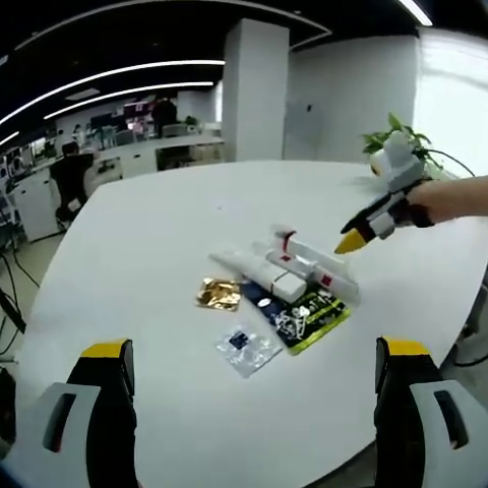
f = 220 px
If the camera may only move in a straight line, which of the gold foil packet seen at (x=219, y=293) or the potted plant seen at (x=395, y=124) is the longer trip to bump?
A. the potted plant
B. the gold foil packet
A.
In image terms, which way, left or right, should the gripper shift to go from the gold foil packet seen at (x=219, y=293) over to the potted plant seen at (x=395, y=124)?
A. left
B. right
B.
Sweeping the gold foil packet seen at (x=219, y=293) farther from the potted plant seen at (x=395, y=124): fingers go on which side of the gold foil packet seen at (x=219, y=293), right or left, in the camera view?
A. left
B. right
B.
